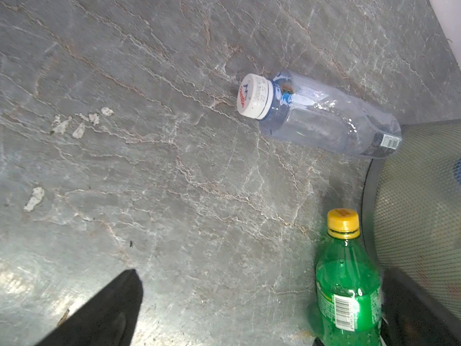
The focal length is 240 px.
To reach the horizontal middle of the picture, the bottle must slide left.
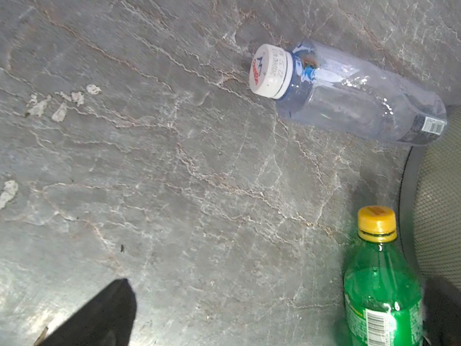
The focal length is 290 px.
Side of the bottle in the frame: right.
